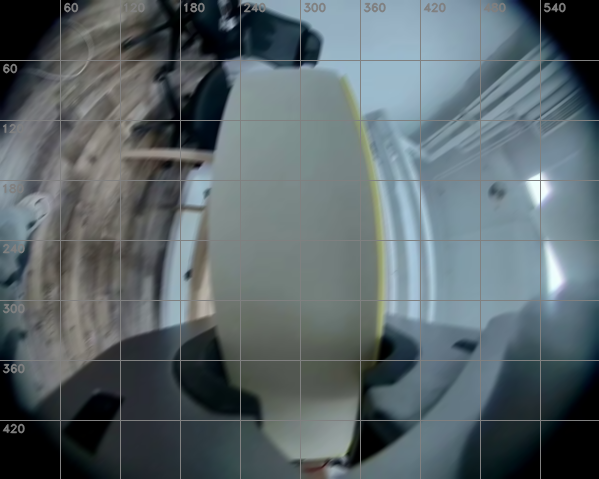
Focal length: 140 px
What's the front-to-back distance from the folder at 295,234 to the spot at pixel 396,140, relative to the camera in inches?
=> 41.4
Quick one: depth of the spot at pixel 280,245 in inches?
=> 2.7
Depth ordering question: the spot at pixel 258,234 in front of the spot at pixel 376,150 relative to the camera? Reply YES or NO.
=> YES
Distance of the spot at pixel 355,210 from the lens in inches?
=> 2.7
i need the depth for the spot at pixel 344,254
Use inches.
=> 2.7
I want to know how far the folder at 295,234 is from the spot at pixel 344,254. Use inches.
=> 1.1
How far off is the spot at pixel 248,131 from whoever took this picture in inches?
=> 2.8
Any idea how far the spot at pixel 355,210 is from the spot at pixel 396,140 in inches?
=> 68.9
